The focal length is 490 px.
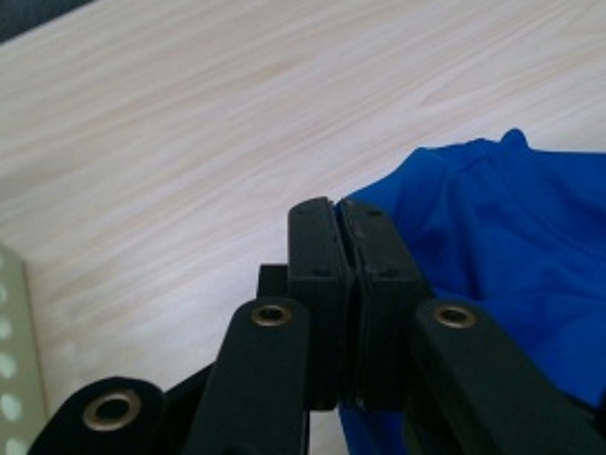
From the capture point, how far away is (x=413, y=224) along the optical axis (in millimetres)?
187

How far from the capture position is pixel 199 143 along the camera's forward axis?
8.82 inches

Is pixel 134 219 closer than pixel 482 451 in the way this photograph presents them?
No

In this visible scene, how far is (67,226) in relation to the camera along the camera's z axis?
0.22 metres

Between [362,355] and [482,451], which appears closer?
[482,451]

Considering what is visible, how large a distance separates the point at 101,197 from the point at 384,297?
178mm

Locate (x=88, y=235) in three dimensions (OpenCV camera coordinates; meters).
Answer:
(-0.096, 0.003, 0.213)

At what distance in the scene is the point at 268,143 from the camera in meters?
0.22

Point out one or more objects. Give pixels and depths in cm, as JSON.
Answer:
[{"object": "blue cloth", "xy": [602, 273], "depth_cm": 16.9}]

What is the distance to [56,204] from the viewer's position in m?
0.22

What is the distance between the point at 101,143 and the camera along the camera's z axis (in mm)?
235

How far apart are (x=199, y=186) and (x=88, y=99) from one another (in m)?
0.09

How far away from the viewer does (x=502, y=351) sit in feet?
0.22

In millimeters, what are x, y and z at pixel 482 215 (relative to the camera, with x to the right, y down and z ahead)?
(68, -5, 184)

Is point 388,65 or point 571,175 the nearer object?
point 571,175

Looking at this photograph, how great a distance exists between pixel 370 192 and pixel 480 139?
51 millimetres

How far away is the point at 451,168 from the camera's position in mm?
193
